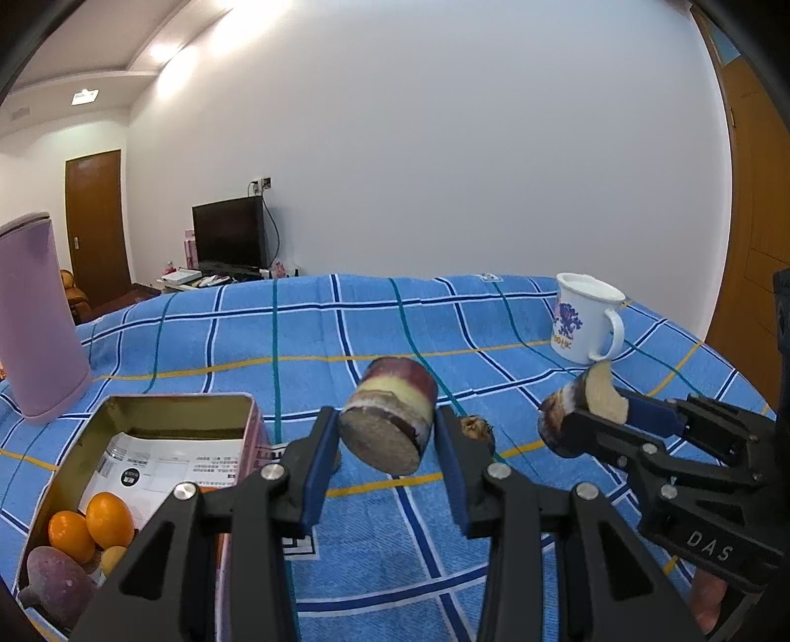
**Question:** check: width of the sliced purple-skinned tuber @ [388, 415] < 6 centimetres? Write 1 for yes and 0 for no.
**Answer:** 1

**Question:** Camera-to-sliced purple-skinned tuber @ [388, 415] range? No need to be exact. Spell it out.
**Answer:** ten centimetres

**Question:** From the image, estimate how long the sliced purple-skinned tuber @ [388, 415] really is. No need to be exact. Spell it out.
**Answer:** five centimetres

